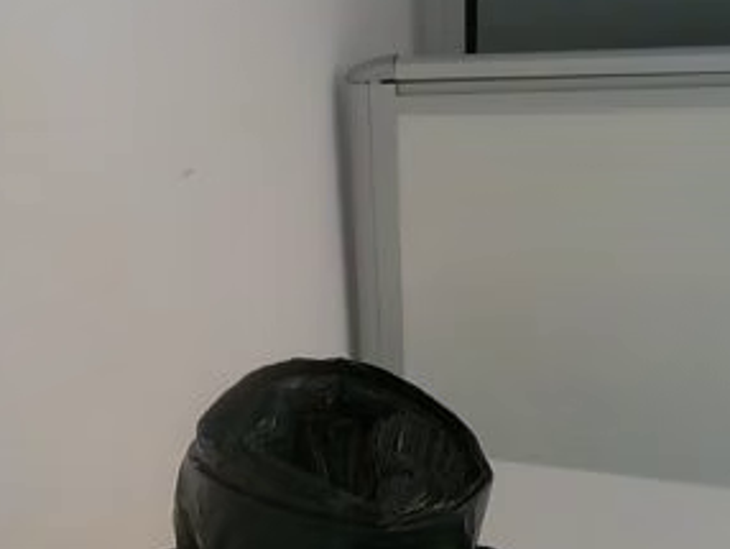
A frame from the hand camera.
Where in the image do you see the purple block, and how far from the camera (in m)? No purple block in view
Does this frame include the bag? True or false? True
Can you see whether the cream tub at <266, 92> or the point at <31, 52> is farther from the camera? Not in view
